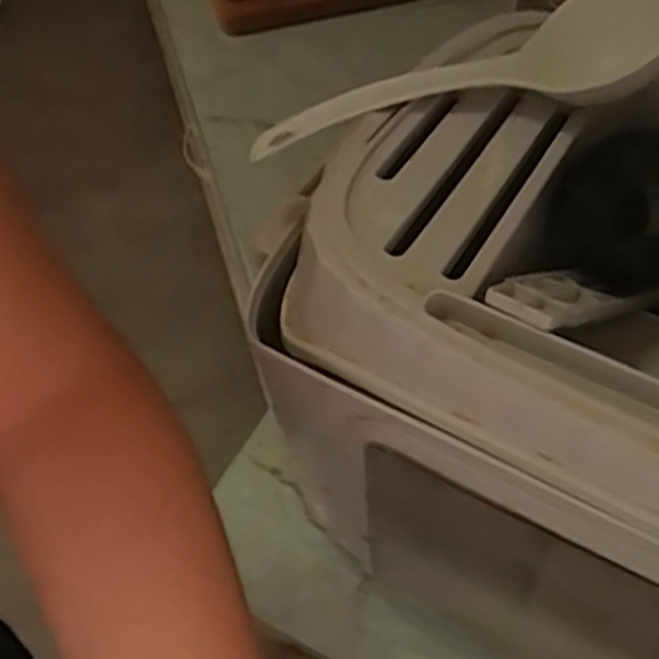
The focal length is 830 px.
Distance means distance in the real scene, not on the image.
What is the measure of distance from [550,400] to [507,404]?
14 millimetres

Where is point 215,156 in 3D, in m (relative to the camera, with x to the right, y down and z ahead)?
(-0.095, -0.145, 0.695)

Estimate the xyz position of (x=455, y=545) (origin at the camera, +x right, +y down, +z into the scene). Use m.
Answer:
(0.054, 0.091, 0.355)

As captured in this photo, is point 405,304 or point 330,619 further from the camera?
point 330,619

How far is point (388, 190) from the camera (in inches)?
12.42

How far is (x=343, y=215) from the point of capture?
1.009 feet

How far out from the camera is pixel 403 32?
732 millimetres

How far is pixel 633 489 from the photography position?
0.812ft

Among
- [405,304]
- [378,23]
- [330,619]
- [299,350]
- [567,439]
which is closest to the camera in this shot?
[567,439]

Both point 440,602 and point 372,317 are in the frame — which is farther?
point 440,602

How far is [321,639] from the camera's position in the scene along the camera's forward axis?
1.503 feet

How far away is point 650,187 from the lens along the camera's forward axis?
0.990 feet

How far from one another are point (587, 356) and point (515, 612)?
6.24 inches

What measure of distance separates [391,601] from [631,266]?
23.7 cm

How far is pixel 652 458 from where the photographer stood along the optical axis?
0.794 ft

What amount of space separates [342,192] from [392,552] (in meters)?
0.178

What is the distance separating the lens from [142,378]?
1.003 ft

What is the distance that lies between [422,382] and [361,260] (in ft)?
0.156

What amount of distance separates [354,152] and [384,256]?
0.056m

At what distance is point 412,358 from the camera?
0.277 m

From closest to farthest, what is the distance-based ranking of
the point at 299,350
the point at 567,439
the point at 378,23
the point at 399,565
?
the point at 567,439, the point at 299,350, the point at 399,565, the point at 378,23

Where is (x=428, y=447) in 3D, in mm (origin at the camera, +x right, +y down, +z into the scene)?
(34, 41, 289)

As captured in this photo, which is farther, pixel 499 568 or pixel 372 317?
pixel 499 568
